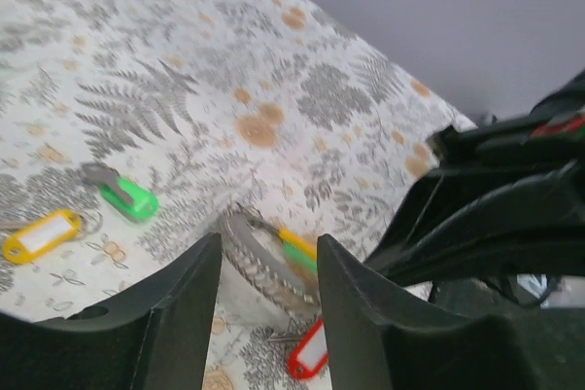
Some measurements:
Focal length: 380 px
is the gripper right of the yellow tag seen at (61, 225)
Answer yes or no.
yes
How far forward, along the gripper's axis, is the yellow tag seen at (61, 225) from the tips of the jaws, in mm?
Estimated 64 mm.
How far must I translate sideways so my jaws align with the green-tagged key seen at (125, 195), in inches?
It comes to 4.2 in left.
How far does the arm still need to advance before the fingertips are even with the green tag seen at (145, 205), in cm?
9.1 cm more.
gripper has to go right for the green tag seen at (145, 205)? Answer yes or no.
no
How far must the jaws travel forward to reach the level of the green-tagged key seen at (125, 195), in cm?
Roughly 9.6 cm ahead of the tips.
